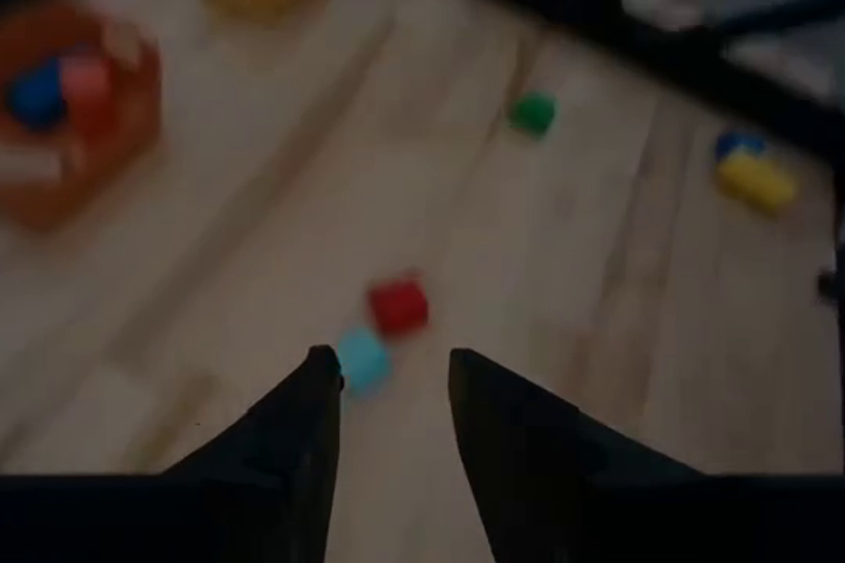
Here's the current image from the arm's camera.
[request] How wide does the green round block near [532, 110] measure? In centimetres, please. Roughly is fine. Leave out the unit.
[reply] 4
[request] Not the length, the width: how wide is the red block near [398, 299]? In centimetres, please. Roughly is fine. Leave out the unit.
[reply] 4
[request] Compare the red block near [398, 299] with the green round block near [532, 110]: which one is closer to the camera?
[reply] red block
